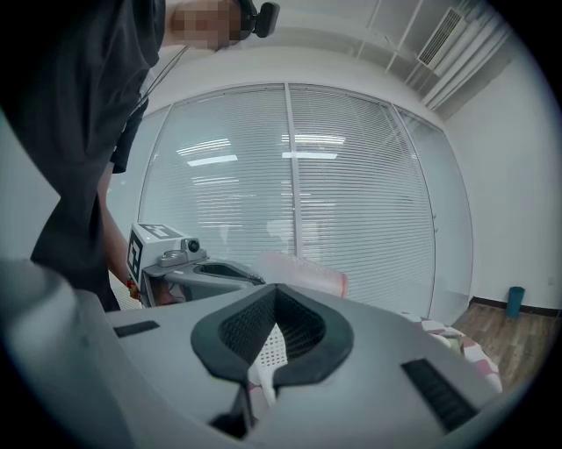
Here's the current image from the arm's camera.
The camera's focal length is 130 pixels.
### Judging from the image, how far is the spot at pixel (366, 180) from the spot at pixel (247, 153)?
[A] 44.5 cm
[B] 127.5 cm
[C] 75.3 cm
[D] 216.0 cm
C

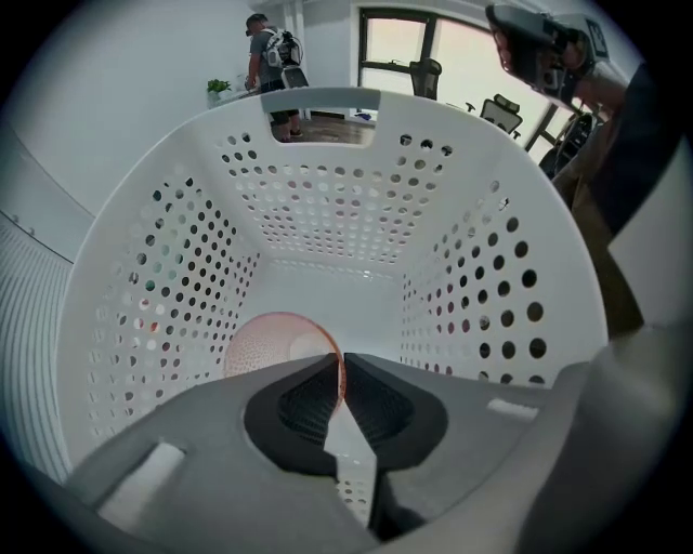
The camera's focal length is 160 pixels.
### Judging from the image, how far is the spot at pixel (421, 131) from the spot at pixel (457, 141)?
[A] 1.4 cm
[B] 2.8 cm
B

